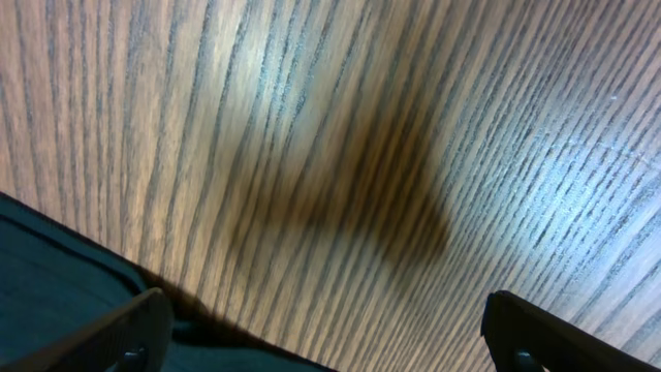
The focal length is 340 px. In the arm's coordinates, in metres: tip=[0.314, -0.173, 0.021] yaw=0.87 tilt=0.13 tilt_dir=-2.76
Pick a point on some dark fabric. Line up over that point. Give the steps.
Dark fabric: at (67, 280)
Spot straight below the gripper: (337, 251)
Gap right in the image: about -0.118 m
Gap up in the image: about -0.025 m
Image right, in the arm's axes = (cos(yaw), sin(yaw)) = (cos(0.87), sin(0.87)) = (0.645, 0.764)
Image up, in the arm's axes = (-sin(yaw), cos(yaw)) = (-0.764, 0.645)
Move = gap right * image right + gap up * image up = -0.118 * (0.645, 0.764) + (-0.025) * (-0.764, 0.645) = (-0.057, -0.106) m
New position = tip + move = (0.314, -0.173) + (-0.057, -0.106) = (0.257, -0.279) m
Length of the move = sqrt((-0.057)^2 + (-0.106)^2) = 0.120 m
Lined up to begin with (within 0.02 m)? 0.120 >= 0.02, so no
